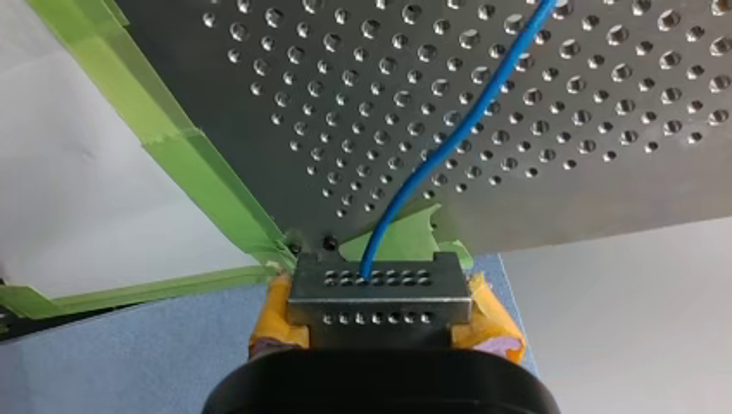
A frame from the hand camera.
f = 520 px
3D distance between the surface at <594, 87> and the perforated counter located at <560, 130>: 2.9 cm
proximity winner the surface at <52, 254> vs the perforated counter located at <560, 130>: The perforated counter located at <560, 130>
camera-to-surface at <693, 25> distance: 22.2 cm
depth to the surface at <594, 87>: 25.0 cm
